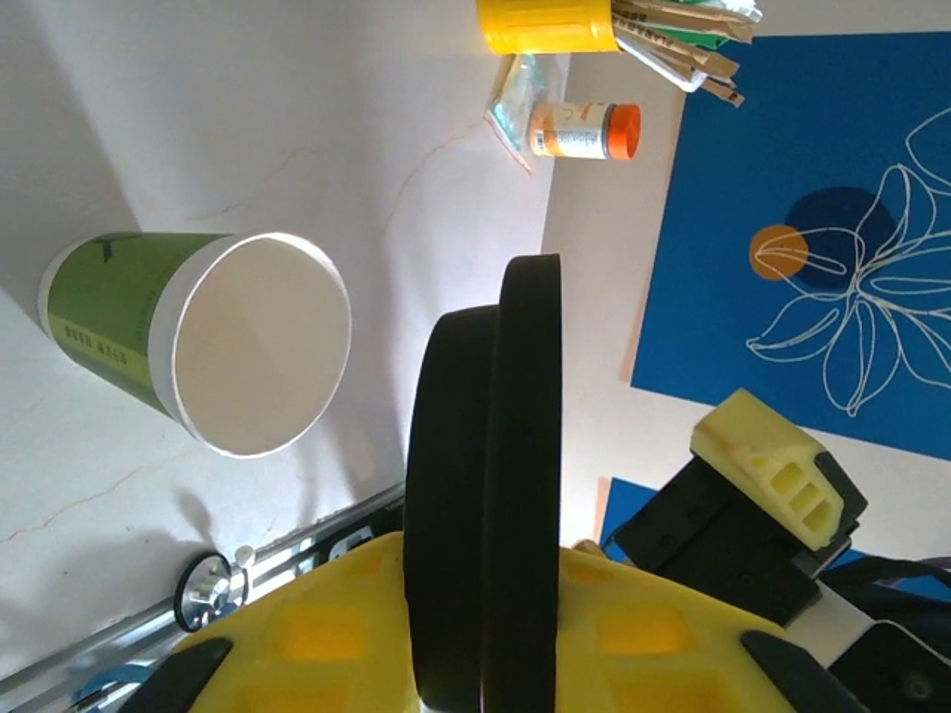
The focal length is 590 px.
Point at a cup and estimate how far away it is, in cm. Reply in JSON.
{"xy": [223, 330], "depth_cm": 28.1}
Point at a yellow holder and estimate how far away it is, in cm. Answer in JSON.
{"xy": [516, 25], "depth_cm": 48.5}
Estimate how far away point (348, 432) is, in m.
0.457
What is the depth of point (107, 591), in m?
0.304
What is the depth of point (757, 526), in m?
0.217
